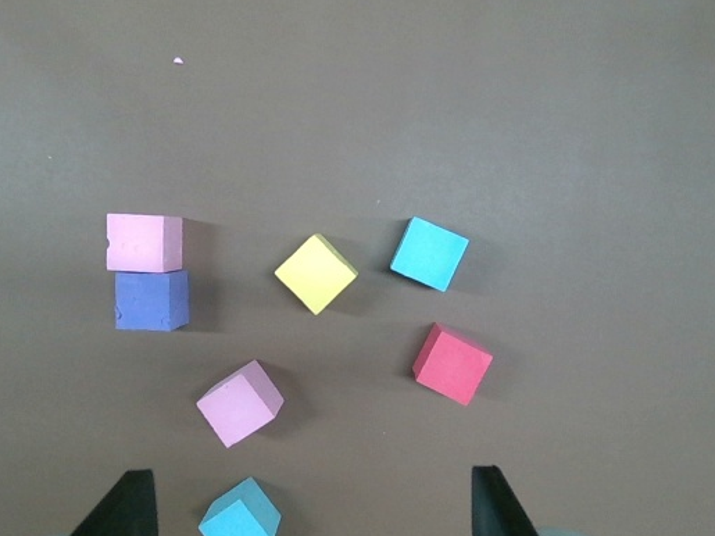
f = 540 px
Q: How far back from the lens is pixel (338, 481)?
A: 63 cm
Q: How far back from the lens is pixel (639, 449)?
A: 61 cm
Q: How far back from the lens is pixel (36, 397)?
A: 63 cm
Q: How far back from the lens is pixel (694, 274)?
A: 59 cm
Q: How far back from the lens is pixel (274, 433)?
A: 63 cm
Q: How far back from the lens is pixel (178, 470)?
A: 63 cm
